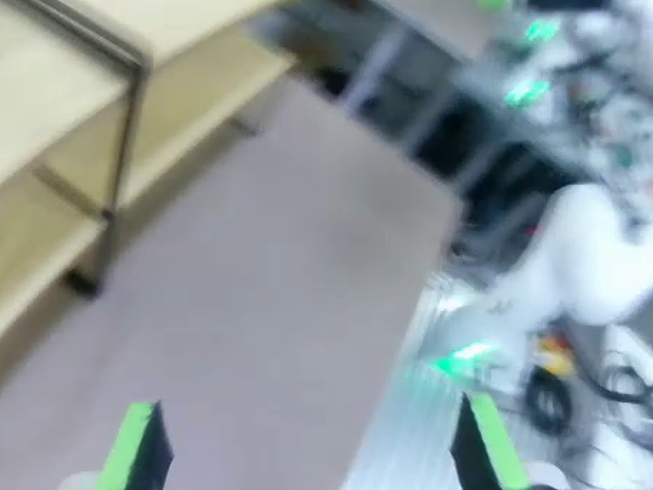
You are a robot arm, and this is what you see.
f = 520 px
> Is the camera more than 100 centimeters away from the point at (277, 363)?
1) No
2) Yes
1
